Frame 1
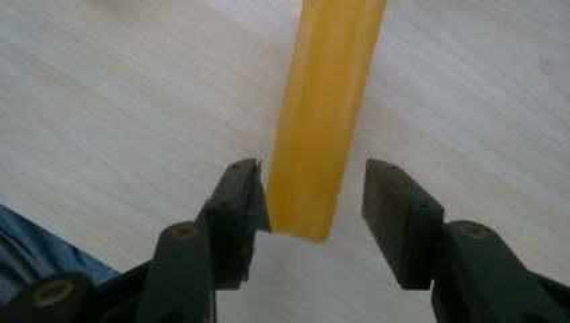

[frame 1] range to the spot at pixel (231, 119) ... 18.0 centimetres
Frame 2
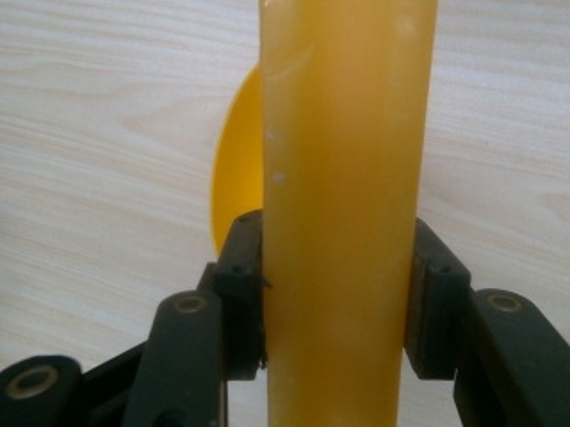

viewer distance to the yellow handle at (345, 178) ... 7.0 centimetres
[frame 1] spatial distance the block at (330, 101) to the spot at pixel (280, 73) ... 5.6 centimetres
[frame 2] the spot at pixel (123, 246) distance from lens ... 25.0 centimetres
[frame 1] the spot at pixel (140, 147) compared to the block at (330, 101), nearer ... the block at (330, 101)
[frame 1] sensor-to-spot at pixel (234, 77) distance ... 17.7 centimetres
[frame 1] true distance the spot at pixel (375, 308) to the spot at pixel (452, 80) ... 15.2 centimetres
